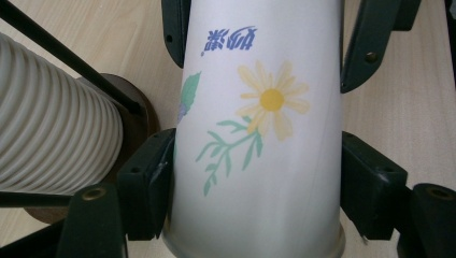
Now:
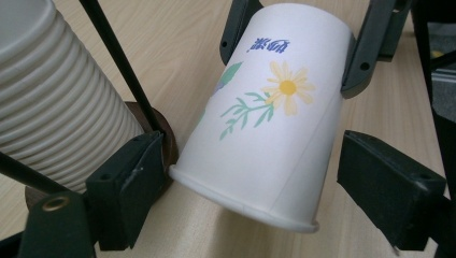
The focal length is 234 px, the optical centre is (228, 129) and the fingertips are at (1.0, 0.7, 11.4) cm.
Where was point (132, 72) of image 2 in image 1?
[80, 59]
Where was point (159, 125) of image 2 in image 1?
[130, 99]
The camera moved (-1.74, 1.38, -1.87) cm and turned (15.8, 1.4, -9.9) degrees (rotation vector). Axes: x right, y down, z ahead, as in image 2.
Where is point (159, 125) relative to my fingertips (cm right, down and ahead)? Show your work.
Same point in image 1: (130, 99)
Lens distortion: small
Without the rotation = (130, 99) rotated by (-15.8, -1.4, 9.9) degrees = (125, 147)
Parallax in x = 125 − 159 = -34 px
Pixels from centre = 125 − 228 = -103 px
Depth = (focal length × move right − pixels from centre × move ahead) / parallax = (234 × (-1.74) − (-103) × (-1.87)) / (-34) = (-407.16 − 192.61) / (-34) = -599.77 / (-34) = 17.6 cm
Right of the camera = (x − centre x) × depth / focal length = (159 − 228) × 17.6 / 234 = -5.2 cm
Down from the camera = (y − centre y) × depth / focal length = (125 − 129) × 17.6 / 234 = -0.3 cm
Offset = (right, down, depth) − fingertips = (-5.2, -0.3, 17.6) − (1.0, 0.7, 11.4) = (-6.2, -1.0, 6.2) cm
If I closed now, would that point be between the fingertips? no
